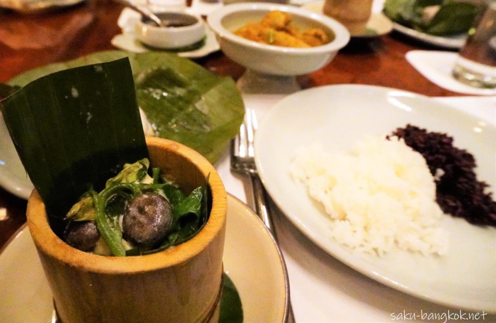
the white ceramic bowl at (171, 31) vs the curry dish at (282, 32), which is bigger irl -> The curry dish.
Distance between the curry dish at (282, 32) and the white ceramic bowl at (171, 31) please
Give it in millimetres. -> Around 133 mm.
Who's closer to the camera, the white oval plate at (432, 38) or the curry dish at (282, 32)? -> The curry dish.
Give the 3D distance separating the white oval plate at (432, 38) and the green leaf on table at (173, 98). Give it in millimetres. -> Around 443 mm.
What's the camera's distance to the white ceramic bowl at (171, 31) (millimetres)? -> Around 540 mm.
